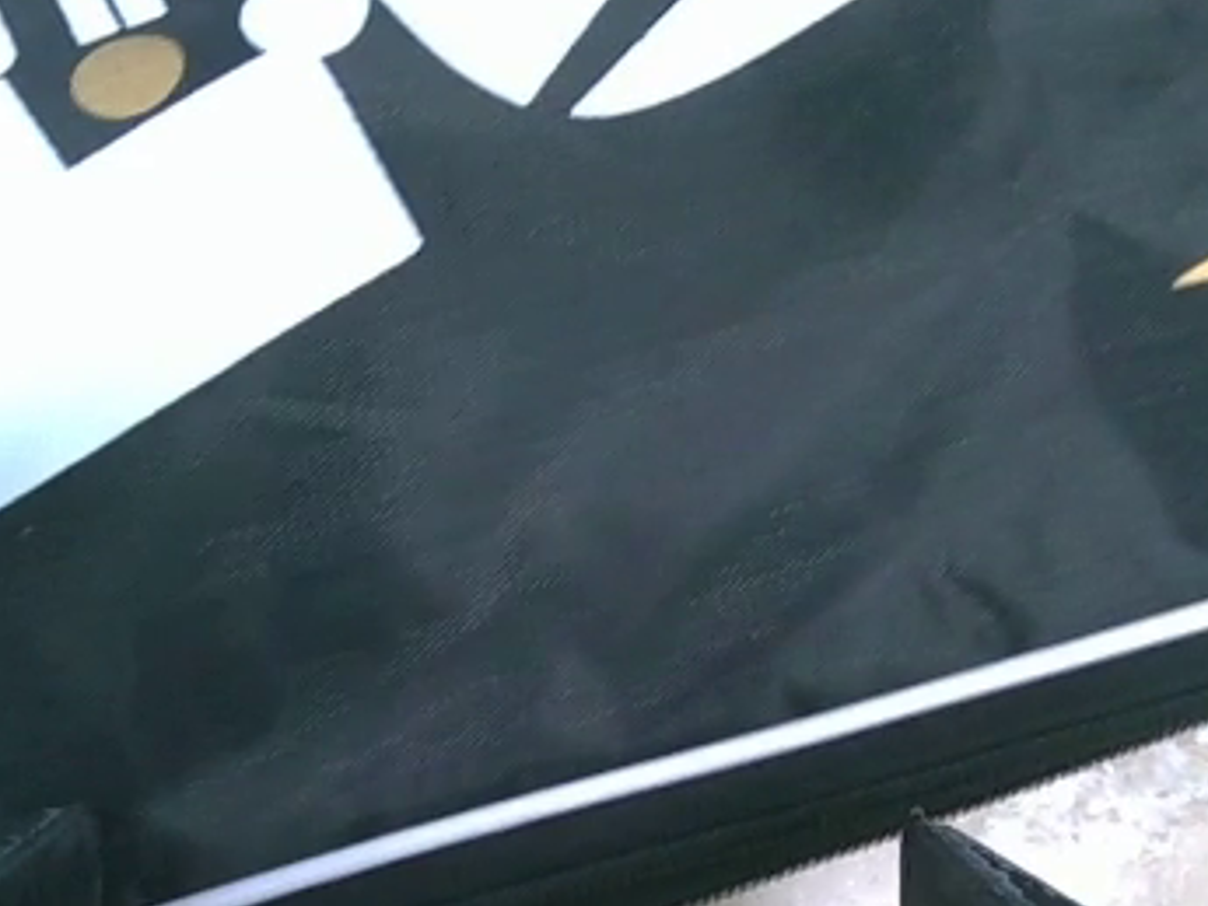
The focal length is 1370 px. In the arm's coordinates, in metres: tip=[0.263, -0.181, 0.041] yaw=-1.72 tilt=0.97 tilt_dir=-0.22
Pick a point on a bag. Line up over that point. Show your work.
Bag: at (470, 358)
Spot straight below the gripper: (491, 854)
Gap right in the image ~ -0.003 m
Gap up in the image ~ 0.058 m
Image right, in the arm's axes = (cos(yaw), sin(yaw)) = (cos(-1.72), sin(-1.72)) = (-0.149, -0.989)
Image up, in the arm's axes = (-sin(yaw), cos(yaw)) = (0.989, -0.149)
Move = gap right * image right + gap up * image up = -0.003 * (-0.149, -0.989) + 0.058 * (0.989, -0.149) = (0.058, -0.006) m
Goal = tip + move = (0.263, -0.181) + (0.058, -0.006) = (0.321, -0.187) m
Distance to move = sqrt(0.058**2 + (-0.006)**2) = 0.058 m
Lined up already (within 0.02 m)? 0.058 >= 0.02, so no
